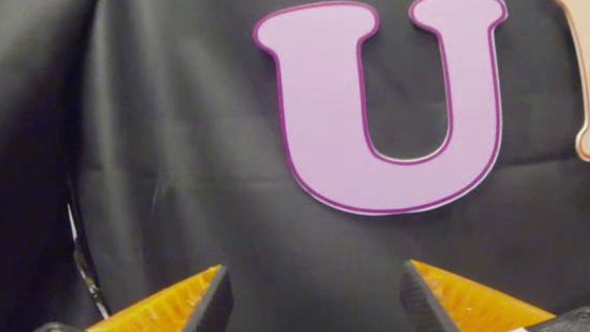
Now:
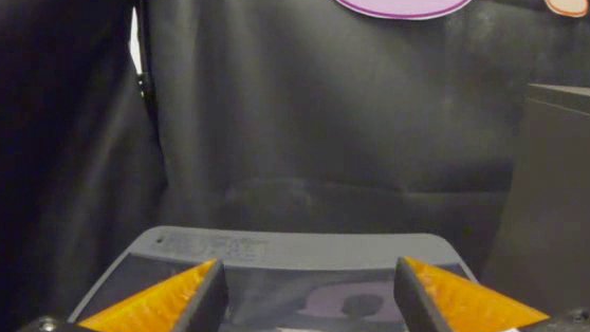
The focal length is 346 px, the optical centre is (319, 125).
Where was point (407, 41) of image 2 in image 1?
[409, 235]
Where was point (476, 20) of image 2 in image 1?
[492, 192]
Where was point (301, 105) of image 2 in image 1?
[291, 318]
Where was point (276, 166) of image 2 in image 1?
out of view
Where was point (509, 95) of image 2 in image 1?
[534, 265]
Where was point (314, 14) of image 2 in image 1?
[291, 218]
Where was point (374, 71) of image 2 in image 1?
[375, 276]
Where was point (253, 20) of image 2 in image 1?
[215, 228]
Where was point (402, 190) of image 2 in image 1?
out of view
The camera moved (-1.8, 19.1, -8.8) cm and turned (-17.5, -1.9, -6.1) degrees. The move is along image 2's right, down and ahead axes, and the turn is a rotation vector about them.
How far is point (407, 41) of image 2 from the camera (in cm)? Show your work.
Match in image 1: (409, 235)
Lens distortion: too large to triangulate
Estimated depth ~ 50.5 cm
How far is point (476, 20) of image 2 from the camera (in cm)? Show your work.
Match in image 1: (492, 192)
Lens distortion: too large to triangulate
Estimated depth ~ 48.0 cm
